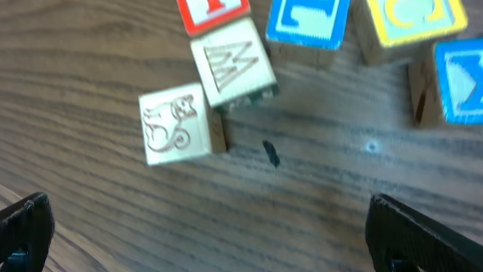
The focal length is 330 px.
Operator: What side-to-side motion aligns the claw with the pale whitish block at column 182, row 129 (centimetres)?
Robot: It's 1.1 centimetres left.
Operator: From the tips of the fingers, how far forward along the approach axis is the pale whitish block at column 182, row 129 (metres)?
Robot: 0.047 metres in the pointing direction.
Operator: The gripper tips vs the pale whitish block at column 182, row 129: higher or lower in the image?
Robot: The gripper tips are lower in the image.
